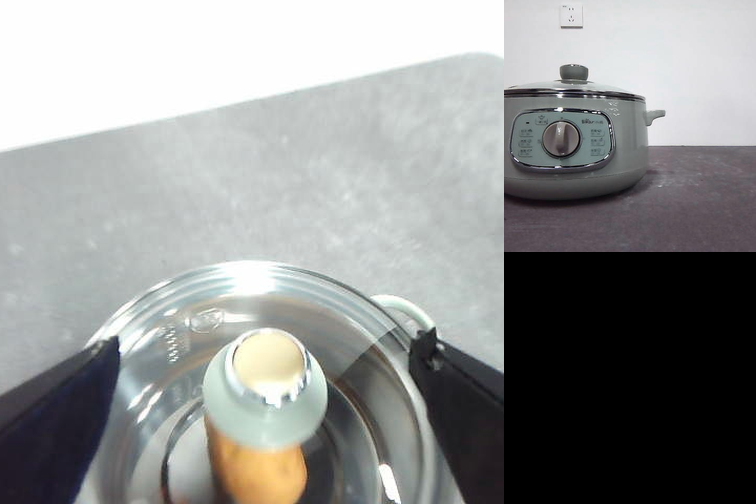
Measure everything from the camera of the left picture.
What's the along-axis gap between the gripper tips and the knob at x=264, y=390?
[1] 3.9 centimetres [2] 35.4 centimetres [3] 17.0 centimetres [4] 8.2 centimetres
[4] 8.2 centimetres

The orange-brown potato at x=254, y=474: still ahead of the fingertips after they advance 5.8 centimetres in the direction they face?
[1] No [2] Yes
[2] Yes

The orange-brown potato at x=254, y=474 sideways from the fingers: how far?
0.8 centimetres left

To line the tool tip up with the knob at x=264, y=390, do you move up or down in the image?
[1] up [2] down
[2] down

In the wrist cam, what up/down offset separates the end effector's pointing axis from the orange-brown potato at x=254, y=474?
[1] 15.8 centimetres up [2] 15.8 centimetres down
[2] 15.8 centimetres down

